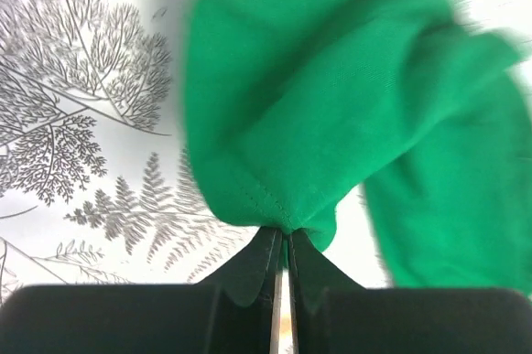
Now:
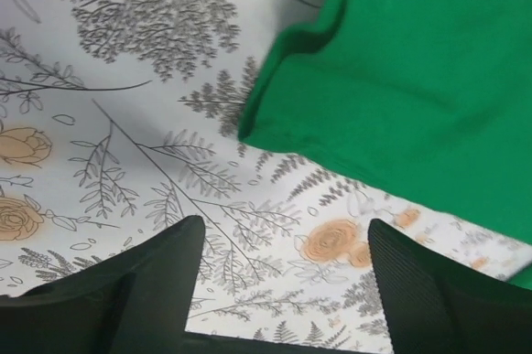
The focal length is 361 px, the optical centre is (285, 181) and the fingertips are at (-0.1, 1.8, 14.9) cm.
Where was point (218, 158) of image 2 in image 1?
[108, 259]
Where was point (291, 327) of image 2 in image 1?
out of view
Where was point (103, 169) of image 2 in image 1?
[2, 283]
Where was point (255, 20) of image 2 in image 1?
[117, 151]
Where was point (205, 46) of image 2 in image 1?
[79, 174]
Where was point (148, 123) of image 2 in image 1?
[39, 239]
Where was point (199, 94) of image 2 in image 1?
[81, 210]
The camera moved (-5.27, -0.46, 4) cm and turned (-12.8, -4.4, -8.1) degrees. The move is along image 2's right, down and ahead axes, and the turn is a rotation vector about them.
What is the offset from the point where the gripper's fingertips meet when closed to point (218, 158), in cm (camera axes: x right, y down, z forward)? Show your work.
Same point in image 1: (108, 259)
Lens distortion: small
Without the rotation = (108, 259) rotated by (12.8, 4.4, 8.1) degrees = (140, 154)
Disparity in x = 140 - 218 = -78 px
Pixels from centre = 140 - 285 = -145 px
Depth = (focal length · move right - pixels from centre · move ahead) / disparity = (361 · (-5.27) - (-145) · 4) / (-78) = (-1902.47 - (-580)) / (-78) = -1322.47 / (-78) = 17.0 cm
Right of the camera = (x - centre x) · depth / focal length = (218 - 285) · 17.0 / 361 = -3.2 cm
Down from the camera = (y - centre y) · depth / focal length = (158 - 181) · 17.0 / 361 = -1.1 cm
Offset = (right, down, depth) - fingertips = (-3.2, -1.1, 17.0) - (-0.1, 1.8, 14.9) = (-3.1, -2.9, 2.1) cm
Between the fingers? no
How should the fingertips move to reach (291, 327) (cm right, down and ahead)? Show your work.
Same point in image 1: out of view, so can't triangulate
Depth ≈ 29.6 cm
Right of the camera = (x - centre x) · depth / focal length = (291 - 285) · 29.6 / 361 = 0.5 cm
Down from the camera = (y - centre y) · depth / focal length = (327 - 181) · 29.6 / 361 = 12.0 cm
Offset = (right, down, depth) - fingertips = (0.5, 12.0, 29.6) - (-0.1, 1.8, 14.9) = (0.6, 10.2, 14.7) cm
Between the fingers? no
